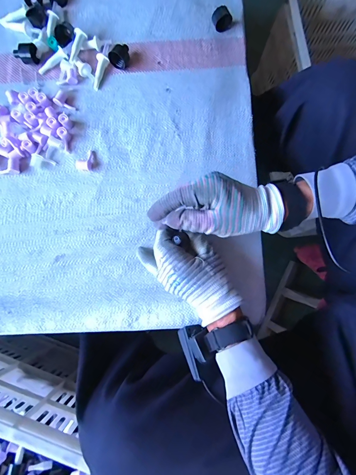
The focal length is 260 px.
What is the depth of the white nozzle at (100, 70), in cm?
44.4
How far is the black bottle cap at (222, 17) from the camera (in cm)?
45.4
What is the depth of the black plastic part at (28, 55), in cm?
44.3
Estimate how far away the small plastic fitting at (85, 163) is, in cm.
41.6
